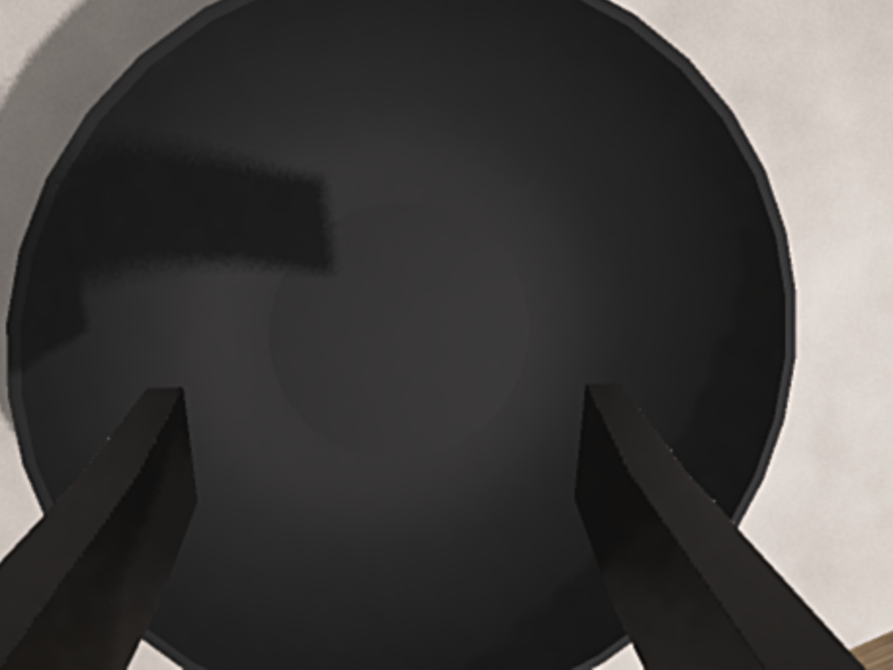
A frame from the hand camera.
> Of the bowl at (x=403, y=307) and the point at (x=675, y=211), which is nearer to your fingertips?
the bowl
